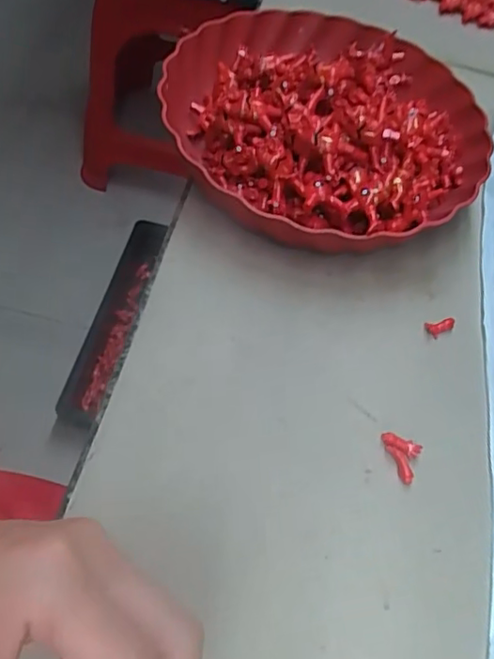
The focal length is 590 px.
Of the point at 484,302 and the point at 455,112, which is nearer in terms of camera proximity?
the point at 484,302

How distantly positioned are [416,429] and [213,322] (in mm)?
139

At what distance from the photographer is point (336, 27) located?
48.3cm

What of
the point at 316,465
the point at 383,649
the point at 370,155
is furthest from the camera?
the point at 370,155

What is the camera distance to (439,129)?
429mm

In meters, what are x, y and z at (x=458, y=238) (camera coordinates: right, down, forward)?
(0.157, -0.067, 0.434)

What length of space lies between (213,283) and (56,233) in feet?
3.607

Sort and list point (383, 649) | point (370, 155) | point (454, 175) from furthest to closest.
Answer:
point (454, 175), point (370, 155), point (383, 649)

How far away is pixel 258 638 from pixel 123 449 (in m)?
0.115

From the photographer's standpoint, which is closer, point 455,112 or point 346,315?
point 346,315

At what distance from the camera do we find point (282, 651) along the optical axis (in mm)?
284

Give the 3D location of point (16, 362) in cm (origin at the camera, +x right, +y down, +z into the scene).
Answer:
(-45.9, 6.6, 120.1)

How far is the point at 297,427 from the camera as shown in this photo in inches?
13.64

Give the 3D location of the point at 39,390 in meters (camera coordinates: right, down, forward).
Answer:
(-0.411, 0.122, 1.199)

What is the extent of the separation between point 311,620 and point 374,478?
0.082 metres

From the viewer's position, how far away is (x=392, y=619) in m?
0.299

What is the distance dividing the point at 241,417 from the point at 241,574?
85 millimetres

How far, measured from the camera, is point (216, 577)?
29.3 centimetres

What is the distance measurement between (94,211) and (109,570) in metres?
1.180

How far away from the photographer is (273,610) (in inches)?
11.45

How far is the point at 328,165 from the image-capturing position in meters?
0.368

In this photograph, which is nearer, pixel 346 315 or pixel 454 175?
pixel 346 315

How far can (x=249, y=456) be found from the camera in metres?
0.332
